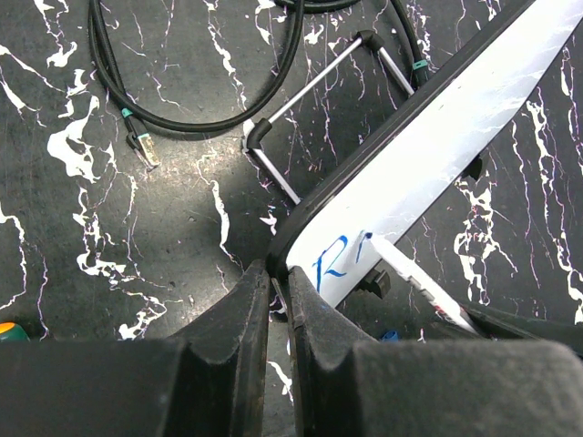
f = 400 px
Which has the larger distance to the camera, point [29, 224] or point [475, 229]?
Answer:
Farther: point [475, 229]
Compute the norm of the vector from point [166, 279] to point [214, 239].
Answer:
They're about 46mm apart.
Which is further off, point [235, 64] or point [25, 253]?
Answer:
Point [235, 64] sits farther back.
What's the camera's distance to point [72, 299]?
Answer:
Approximately 262mm.
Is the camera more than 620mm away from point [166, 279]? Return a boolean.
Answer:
False
